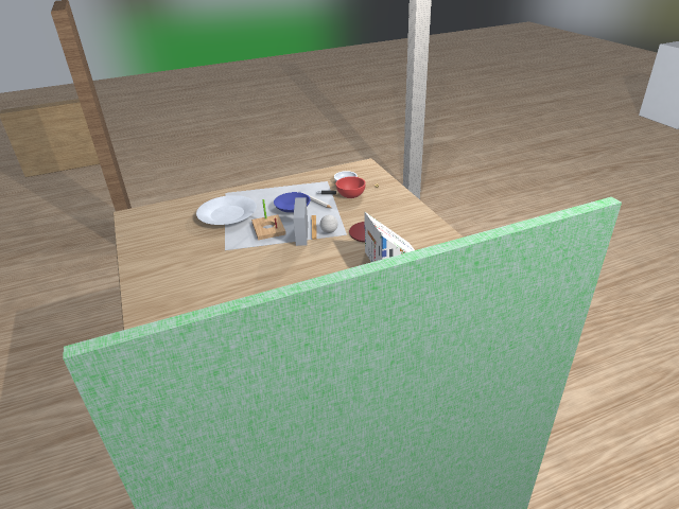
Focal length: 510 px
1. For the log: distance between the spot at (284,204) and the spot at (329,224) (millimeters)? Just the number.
198
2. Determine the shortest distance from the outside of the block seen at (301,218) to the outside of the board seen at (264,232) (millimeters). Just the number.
26
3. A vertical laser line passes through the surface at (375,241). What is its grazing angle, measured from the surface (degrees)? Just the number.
0
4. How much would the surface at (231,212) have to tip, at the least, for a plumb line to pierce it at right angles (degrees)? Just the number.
0
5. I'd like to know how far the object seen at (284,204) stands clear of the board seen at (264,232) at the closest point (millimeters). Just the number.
15
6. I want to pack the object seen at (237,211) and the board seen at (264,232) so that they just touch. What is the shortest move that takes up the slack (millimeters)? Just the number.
10
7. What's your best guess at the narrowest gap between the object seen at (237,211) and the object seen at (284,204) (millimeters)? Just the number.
45
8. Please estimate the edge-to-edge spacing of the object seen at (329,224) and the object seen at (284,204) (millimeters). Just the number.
86
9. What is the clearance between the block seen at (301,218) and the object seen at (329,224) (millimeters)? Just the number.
30
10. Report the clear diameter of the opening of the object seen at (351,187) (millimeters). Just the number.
73
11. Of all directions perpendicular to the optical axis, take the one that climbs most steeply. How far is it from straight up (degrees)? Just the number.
34
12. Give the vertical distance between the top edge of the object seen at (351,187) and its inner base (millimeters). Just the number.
30
